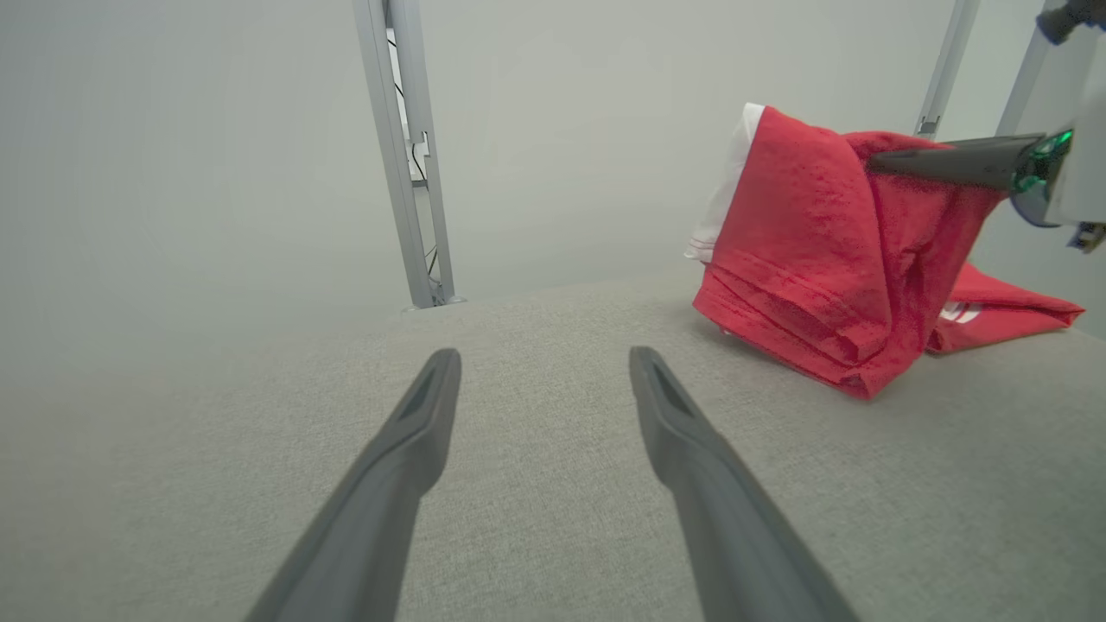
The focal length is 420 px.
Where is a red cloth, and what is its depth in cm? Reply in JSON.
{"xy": [847, 238], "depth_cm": 25.7}
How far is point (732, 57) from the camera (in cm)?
66.8
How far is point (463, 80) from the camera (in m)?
0.572
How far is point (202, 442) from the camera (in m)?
0.245
